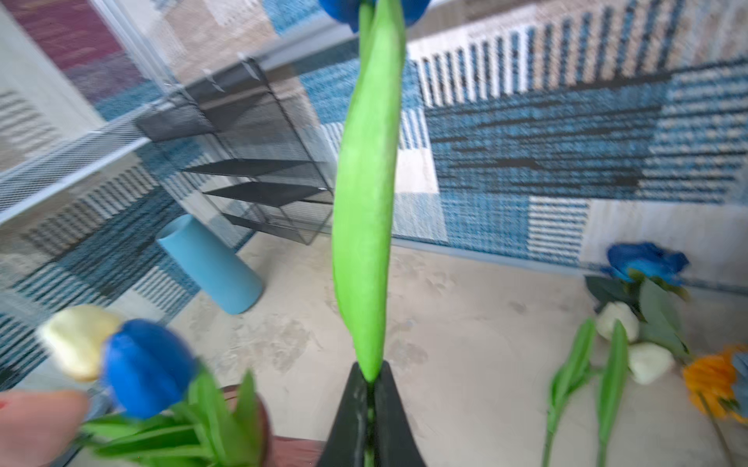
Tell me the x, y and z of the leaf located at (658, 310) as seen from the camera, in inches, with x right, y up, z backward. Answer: (12.5, -3.2, -11.4)
